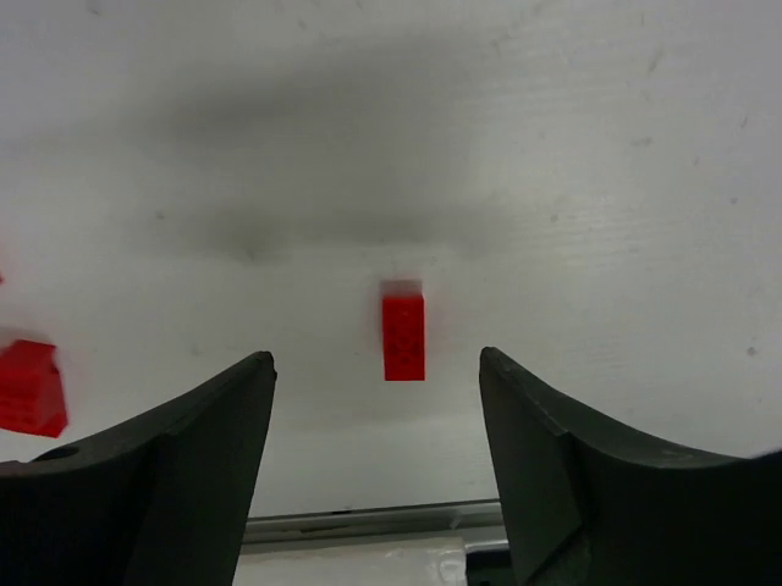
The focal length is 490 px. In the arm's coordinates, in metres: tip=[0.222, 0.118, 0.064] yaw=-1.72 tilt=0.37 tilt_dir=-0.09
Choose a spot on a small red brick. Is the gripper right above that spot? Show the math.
Small red brick: pixel (403, 337)
Where the gripper would land: (381, 299)
Offset right in the picture ≈ 0.008 m
Offset up in the picture ≈ -0.013 m
Picture right, in the arm's axes = (cos(yaw), sin(yaw)) = (cos(-1.72), sin(-1.72)) = (-0.149, -0.989)
Picture up, in the arm's axes = (-sin(yaw), cos(yaw)) = (0.989, -0.149)
Move = offset right · picture right + offset up · picture up = 0.008 · (-0.149, -0.989) + (-0.013) · (0.989, -0.149) = (-0.014, -0.006) m
Target = tip + move = (0.222, 0.118) + (-0.014, -0.006) = (0.208, 0.112) m
Distance to move = √((-0.014)² + (-0.006)²) = 0.015 m
Lined up (within 0.02 m)? 0.015 < 0.02, so yes
